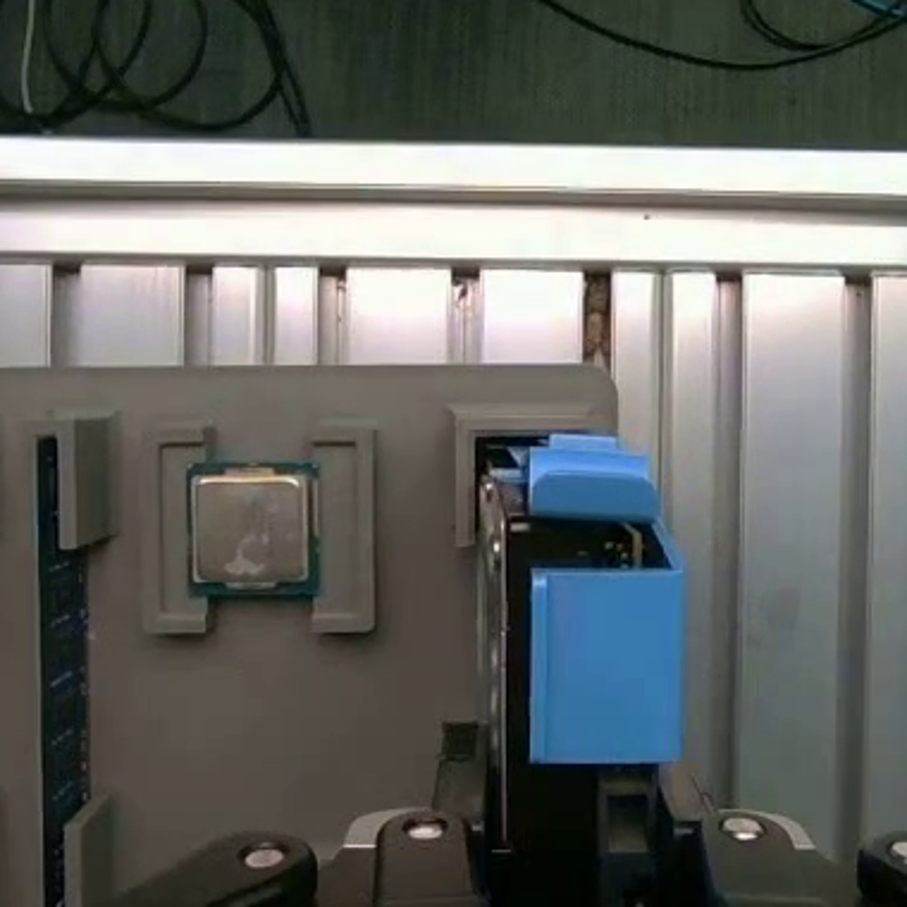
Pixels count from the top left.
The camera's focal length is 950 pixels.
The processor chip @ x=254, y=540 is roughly 3.4 cm across.
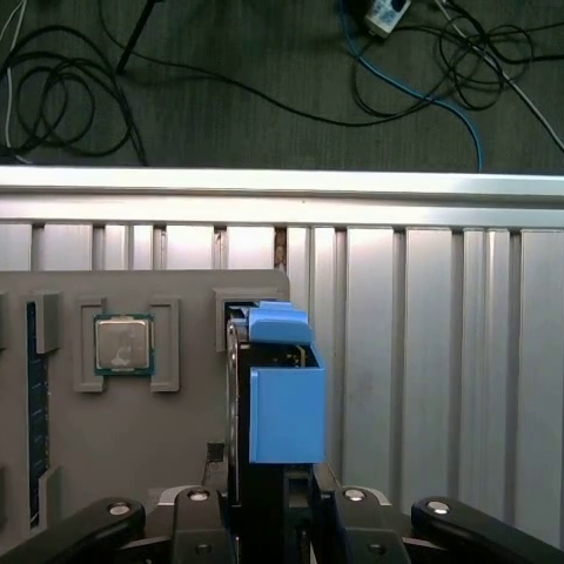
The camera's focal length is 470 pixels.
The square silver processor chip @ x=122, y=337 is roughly 3.3 cm across.
